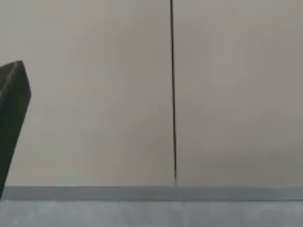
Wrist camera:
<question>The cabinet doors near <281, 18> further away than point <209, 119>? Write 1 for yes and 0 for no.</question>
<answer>0</answer>
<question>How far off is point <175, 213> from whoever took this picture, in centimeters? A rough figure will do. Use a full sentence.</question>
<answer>The z-distance from the camera to point <175, 213> is 82 centimeters.</answer>
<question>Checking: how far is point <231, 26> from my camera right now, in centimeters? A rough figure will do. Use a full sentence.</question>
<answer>Point <231, 26> has a depth from the camera of 54 centimeters.</answer>
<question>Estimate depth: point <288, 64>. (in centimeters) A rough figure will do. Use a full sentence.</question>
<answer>Relative to the camera, point <288, 64> sits at a depth of 58 centimeters.</answer>
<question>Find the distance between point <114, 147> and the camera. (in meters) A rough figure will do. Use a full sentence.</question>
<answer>The distance from the camera to point <114, 147> is 0.69 meters.</answer>
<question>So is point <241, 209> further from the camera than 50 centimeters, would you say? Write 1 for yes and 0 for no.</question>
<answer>1</answer>
